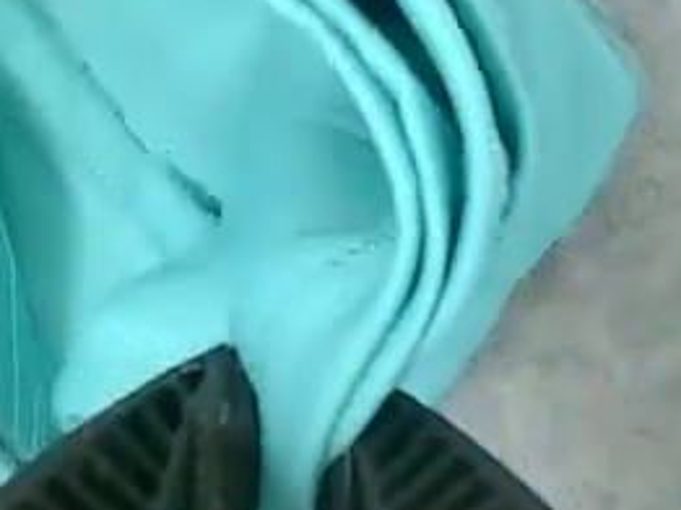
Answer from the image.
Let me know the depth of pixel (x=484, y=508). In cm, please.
Approx. 10.6 centimeters
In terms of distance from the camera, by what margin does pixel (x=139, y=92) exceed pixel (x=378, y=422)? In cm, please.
Approx. 8.6 centimeters
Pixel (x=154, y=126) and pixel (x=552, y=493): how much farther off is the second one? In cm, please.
Approx. 4.7 centimeters
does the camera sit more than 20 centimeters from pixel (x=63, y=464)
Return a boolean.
False
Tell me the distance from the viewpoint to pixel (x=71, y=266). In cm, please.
Approx. 21.2 centimeters
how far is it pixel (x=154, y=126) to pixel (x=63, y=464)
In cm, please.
Approx. 11.0 centimeters
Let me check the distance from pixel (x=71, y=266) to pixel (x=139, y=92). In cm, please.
Approx. 3.4 centimeters
